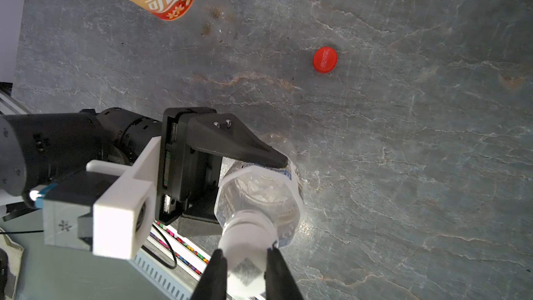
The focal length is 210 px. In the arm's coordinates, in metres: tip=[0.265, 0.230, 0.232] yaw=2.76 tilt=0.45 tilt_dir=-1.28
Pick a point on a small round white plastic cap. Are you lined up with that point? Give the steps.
Small round white plastic cap: at (249, 234)
Where the gripper would land: (245, 262)
Gap right in the image: about 0.000 m
Gap up in the image: about 0.009 m
Image right, in the arm's axes = (cos(yaw), sin(yaw)) = (cos(2.76), sin(2.76)) = (-0.928, 0.372)
Image up, in the arm's axes = (-sin(yaw), cos(yaw)) = (-0.372, -0.928)
Move = gap right * image right + gap up * image up = 0.000 * (-0.928, 0.372) + 0.009 * (-0.372, -0.928) = (-0.003, -0.008) m
Goal = tip + move = (0.265, 0.230) + (-0.003, -0.008) = (0.262, 0.222) m
Length of the move = sqrt((-0.003)^2 + (-0.008)^2) = 0.009 m
Lined up (within 0.02 m)? 0.009 < 0.02, so yes
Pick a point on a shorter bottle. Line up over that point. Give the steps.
Shorter bottle: at (274, 202)
Where the gripper would land: (245, 262)
Gap right in the image: about 0.005 m
Gap up in the image: about 0.009 m
Image right, in the arm's axes = (cos(yaw), sin(yaw)) = (cos(2.76), sin(2.76)) = (-0.928, 0.372)
Image up, in the arm's axes = (-sin(yaw), cos(yaw)) = (-0.372, -0.928)
Move = gap right * image right + gap up * image up = 0.005 * (-0.928, 0.372) + 0.009 * (-0.372, -0.928) = (-0.008, -0.006) m
Goal = tip + move = (0.265, 0.230) + (-0.008, -0.006) = (0.257, 0.224) m
Length of the move = sqrt((-0.008)^2 + (-0.006)^2) = 0.010 m
Lined up before moving (within 0.02 m)? 0.010 < 0.02, so yes
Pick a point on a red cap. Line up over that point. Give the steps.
Red cap: at (326, 57)
Where the gripper would land: (245, 262)
Gap right in the image: about 0.043 m
Gap up in the image: about 0.132 m
Image right, in the arm's axes = (cos(yaw), sin(yaw)) = (cos(2.76), sin(2.76)) = (-0.928, 0.372)
Image up, in the arm's axes = (-sin(yaw), cos(yaw)) = (-0.372, -0.928)
Move = gap right * image right + gap up * image up = 0.043 * (-0.928, 0.372) + 0.132 * (-0.372, -0.928) = (-0.089, -0.107) m
Goal = tip + move = (0.265, 0.230) + (-0.089, -0.107) = (0.176, 0.123) m
Length of the move = sqrt((-0.089)^2 + (-0.107)^2) = 0.139 m
Lined up before moving (within 0.02 m)? 0.139 >= 0.02, so no
